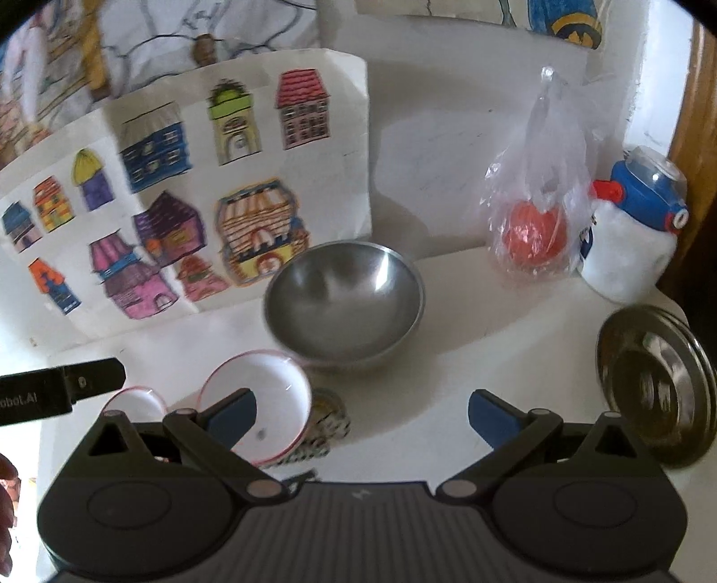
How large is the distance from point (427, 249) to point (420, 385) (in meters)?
0.15

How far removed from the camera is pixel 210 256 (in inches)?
10.96

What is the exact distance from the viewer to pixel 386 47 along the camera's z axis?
182 mm

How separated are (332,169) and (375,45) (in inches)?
4.26

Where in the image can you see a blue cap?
(641, 193)

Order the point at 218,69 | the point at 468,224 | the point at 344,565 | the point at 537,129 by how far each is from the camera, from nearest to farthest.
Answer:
the point at 344,565, the point at 218,69, the point at 537,129, the point at 468,224

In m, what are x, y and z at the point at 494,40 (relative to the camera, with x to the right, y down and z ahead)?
(0.106, -0.218, 0.184)

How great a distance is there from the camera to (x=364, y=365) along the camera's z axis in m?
0.22

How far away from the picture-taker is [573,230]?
0.891 feet

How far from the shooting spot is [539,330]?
278 millimetres

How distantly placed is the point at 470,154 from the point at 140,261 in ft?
1.05

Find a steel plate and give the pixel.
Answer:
(654, 380)

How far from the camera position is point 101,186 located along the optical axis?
0.623 ft

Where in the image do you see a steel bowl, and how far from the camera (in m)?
(344,300), 0.280 m

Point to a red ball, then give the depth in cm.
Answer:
(533, 232), 27.8 cm

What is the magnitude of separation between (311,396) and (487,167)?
257mm

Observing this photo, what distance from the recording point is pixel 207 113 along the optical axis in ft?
0.61

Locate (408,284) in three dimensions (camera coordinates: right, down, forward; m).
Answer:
(0.037, -0.022, 0.266)

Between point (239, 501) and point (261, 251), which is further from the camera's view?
point (261, 251)

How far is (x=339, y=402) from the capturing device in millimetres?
254

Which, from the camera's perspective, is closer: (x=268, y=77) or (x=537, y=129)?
(x=268, y=77)
